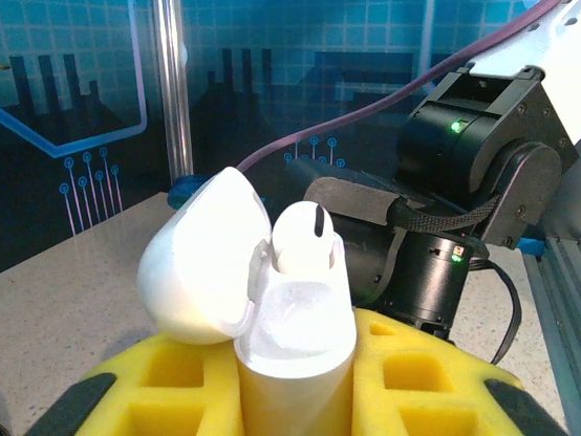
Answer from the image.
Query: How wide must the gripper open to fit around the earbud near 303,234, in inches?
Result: 0.5 inches, roughly.
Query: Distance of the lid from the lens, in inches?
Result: Around 2.8 inches.
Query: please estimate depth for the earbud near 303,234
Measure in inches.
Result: Estimated at 3.4 inches.
